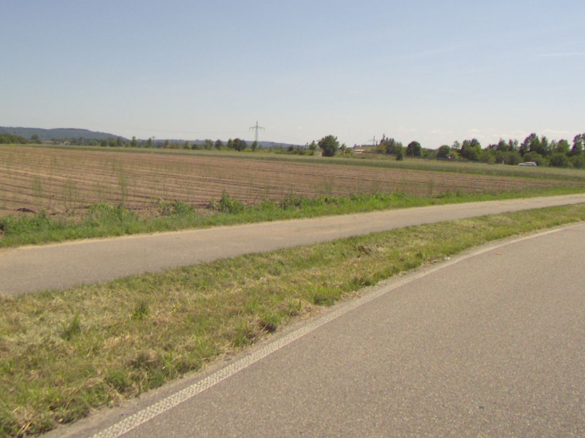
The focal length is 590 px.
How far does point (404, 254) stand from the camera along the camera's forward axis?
10.5m

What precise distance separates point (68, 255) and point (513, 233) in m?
10.4

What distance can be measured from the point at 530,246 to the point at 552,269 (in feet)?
9.50

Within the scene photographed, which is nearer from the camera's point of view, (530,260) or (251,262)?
(251,262)

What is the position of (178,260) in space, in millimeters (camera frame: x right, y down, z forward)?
(-1748, 617, 8966)

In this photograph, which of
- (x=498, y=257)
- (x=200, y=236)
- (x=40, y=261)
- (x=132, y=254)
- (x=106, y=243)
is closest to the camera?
(x=40, y=261)

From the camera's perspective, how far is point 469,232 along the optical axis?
51.0 ft

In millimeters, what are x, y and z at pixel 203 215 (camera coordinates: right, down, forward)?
(-2225, -84, 14632)

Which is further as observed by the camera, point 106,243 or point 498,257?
point 498,257

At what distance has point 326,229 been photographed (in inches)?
558

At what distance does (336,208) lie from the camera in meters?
19.1

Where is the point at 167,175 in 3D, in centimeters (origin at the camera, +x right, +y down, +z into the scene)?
(-912, -300, 4210)

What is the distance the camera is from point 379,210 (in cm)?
2070

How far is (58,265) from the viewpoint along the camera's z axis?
7.96m

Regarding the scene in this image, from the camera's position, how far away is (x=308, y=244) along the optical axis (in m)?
11.2

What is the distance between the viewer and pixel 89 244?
10.2 metres

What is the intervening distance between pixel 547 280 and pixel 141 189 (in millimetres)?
22951

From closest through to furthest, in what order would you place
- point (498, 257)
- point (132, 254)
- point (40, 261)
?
point (40, 261)
point (132, 254)
point (498, 257)

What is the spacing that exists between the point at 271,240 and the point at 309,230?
2.28 meters

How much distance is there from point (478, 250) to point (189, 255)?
18.6 feet

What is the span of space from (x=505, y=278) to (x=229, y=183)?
97.5 feet

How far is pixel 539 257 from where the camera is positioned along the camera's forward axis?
11.2 m

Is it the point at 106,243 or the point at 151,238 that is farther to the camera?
the point at 151,238
